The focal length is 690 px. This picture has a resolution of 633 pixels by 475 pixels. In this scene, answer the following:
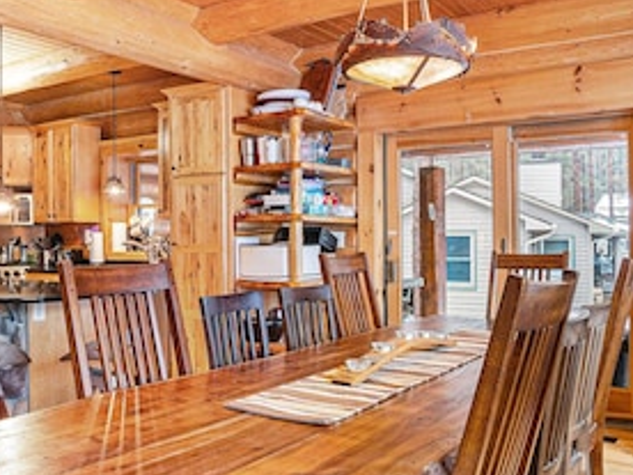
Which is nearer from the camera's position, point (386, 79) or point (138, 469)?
point (138, 469)

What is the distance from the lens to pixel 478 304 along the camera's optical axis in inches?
204

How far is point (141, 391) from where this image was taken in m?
1.95

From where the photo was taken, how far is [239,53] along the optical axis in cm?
460

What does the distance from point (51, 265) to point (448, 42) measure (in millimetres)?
5587

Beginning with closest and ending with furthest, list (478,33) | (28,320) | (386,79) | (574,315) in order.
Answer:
(574,315)
(386,79)
(28,320)
(478,33)

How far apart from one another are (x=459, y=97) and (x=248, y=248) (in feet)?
5.80

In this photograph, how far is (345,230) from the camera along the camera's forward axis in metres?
5.34

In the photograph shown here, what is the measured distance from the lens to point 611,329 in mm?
2501

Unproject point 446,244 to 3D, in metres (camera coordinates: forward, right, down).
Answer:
(5.19, 0.95, 0.05)

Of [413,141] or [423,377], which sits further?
[413,141]

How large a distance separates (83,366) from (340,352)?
0.94 metres

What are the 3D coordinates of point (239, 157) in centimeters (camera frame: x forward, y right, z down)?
(484, -55, -56)

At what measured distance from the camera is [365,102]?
202 inches

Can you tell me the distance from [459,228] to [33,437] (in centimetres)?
401

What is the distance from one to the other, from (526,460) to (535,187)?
3.50 meters

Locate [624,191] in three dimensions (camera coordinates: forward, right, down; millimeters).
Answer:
(4478, 1932, -287)

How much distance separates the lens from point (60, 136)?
6.67 m

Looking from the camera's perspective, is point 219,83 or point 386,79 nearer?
point 386,79

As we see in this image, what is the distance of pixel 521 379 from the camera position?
1.33 meters

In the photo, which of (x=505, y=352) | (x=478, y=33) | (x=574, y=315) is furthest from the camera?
(x=478, y=33)

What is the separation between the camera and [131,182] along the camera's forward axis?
6.79 metres

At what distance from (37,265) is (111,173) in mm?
1262
